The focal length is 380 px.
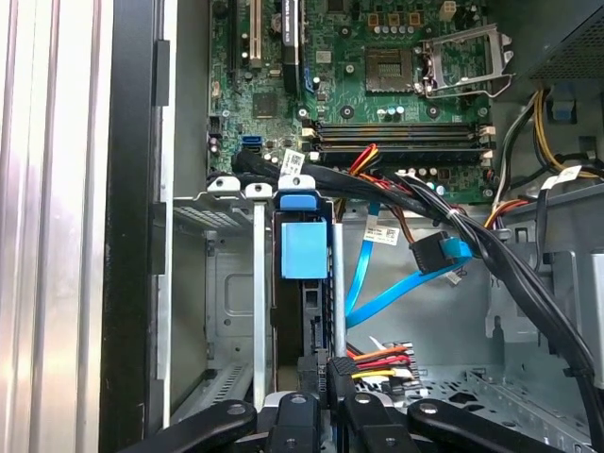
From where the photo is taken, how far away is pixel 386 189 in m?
0.255

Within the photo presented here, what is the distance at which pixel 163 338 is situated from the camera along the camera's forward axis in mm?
161

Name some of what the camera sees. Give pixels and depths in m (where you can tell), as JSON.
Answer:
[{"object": "green motherboard", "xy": [377, 113], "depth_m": 0.327}, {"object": "thin red-orange wire", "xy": [391, 351]}, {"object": "slim light-blue flat cable", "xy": [380, 299]}]

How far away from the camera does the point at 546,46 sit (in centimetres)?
26.2

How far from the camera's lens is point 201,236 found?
1.020 ft

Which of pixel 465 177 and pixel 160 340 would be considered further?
pixel 465 177

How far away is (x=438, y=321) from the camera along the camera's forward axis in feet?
1.072

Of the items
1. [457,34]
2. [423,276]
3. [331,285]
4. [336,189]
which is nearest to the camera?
[331,285]

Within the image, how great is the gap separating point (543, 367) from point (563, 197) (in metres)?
0.125

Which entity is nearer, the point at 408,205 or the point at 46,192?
the point at 408,205

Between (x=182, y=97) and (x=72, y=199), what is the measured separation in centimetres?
16.9

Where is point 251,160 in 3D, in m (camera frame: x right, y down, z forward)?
(-0.034, -0.049, 0.263)

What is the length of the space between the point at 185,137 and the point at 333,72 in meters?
0.151

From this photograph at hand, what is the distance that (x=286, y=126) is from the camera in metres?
0.325

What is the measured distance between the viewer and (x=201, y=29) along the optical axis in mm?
309

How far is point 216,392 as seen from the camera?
0.241m

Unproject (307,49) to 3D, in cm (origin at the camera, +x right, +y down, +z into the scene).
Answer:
(0.7, -16.1, 33.2)

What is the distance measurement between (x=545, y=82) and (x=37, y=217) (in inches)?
17.94
